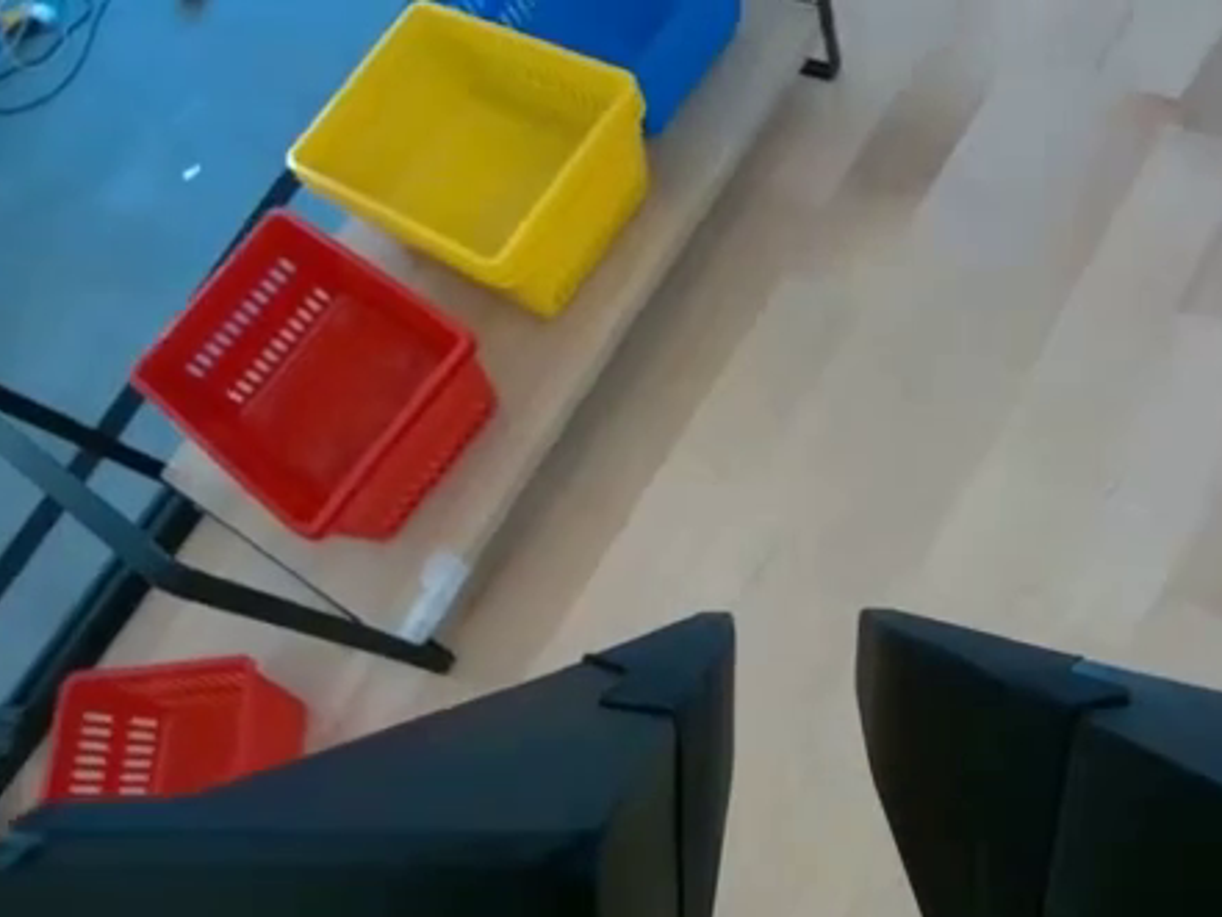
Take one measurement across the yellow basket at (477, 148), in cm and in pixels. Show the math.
Real span ≈ 16.1 cm
Edges: (356, 70), (627, 216)
Span in the image = sqrt((627 - 356)^2 + (216 - 70)^2) = 308 px
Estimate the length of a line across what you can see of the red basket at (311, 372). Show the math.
Real span ≈ 15.3 cm
Edges: (206, 286), (436, 478)
Span in the image = sqrt((436 - 206)^2 + (478 - 286)^2) = 300 px
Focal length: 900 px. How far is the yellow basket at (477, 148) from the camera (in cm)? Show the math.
Depth = focal length * real span / span in the image = 900 * 16.1 / 308 = 47.0 cm
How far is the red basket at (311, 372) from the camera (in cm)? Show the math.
Depth = focal length * real span / span in the image = 900 * 15.3 / 300 = 45.9 cm
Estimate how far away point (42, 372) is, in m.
1.904
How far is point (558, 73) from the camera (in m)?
0.415
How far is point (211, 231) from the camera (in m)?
1.923
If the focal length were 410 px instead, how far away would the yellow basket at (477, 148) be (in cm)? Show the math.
Depth = focal length * real span / span in the image = 410 * 16.1 / 308 = 21.4 cm
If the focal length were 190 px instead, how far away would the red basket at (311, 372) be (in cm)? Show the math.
Depth = focal length * real span / span in the image = 190 * 15.3 / 300 = 9.7 cm
